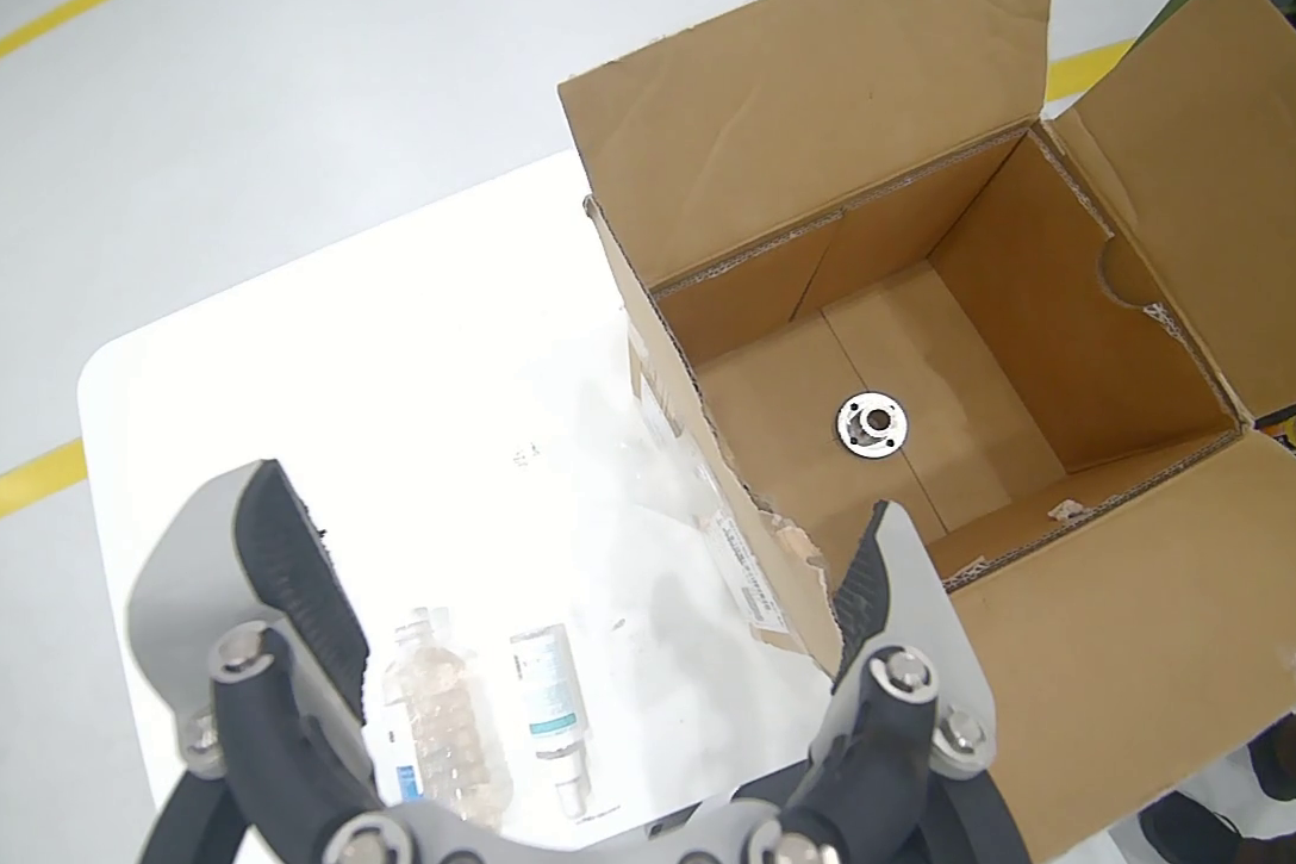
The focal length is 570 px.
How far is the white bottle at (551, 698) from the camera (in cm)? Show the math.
True size ~ 14.6 cm
Endpoints: (536, 629), (578, 818)
Size in pixels = sqrt((578 - 536)**2 + (818 - 629)**2) = 194 px
Depth = focal length * true size / size in pixels = 570 * 14.6 / 194 = 42.9 cm
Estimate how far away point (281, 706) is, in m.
0.077
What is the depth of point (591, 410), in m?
0.512
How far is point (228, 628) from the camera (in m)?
0.087
